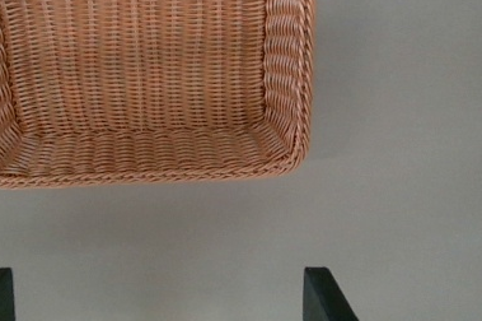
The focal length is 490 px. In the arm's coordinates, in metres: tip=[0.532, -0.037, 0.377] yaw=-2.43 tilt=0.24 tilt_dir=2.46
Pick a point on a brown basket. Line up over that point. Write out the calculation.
Brown basket: at (115, 55)
Going straight down, the gripper lands at: (164, 38)
Error right in the image ≈ -0.053 m
Error up in the image ≈ -0.015 m
Image right, in the arm's axes = (cos(yaw), sin(yaw)) = (cos(-2.43), sin(-2.43)) = (-0.757, -0.653)
Image up, in the arm's axes = (-sin(yaw), cos(yaw)) = (0.653, -0.757)
Move = error right × image right + error up × image up = -0.053 × (-0.757, -0.653) + (-0.015) × (0.653, -0.757) = (0.030, 0.046) m
New position = tip + move = (0.532, -0.037) + (0.030, 0.046) = (0.562, 0.009) m
Length of the move = √(0.030² + 0.046²) = 0.055 m
Lined up already (within 0.02 m)? 0.055 ≥ 0.02, so no
